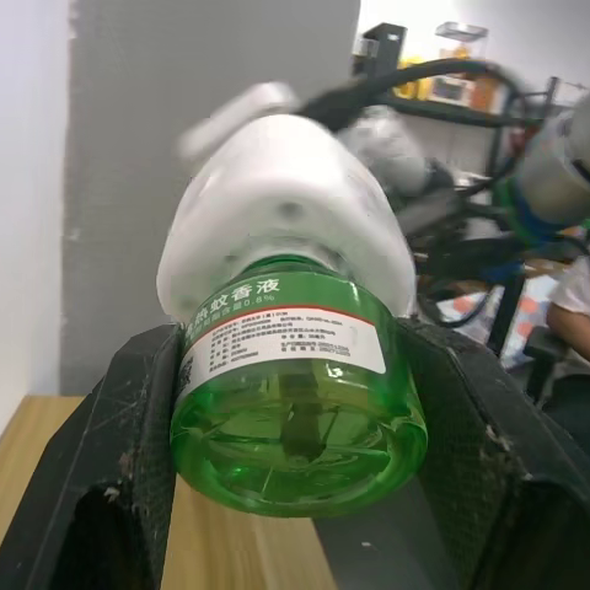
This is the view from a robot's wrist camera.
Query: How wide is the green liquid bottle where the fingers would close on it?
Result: 3.6 centimeters
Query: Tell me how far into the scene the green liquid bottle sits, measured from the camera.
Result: 7.0 centimeters
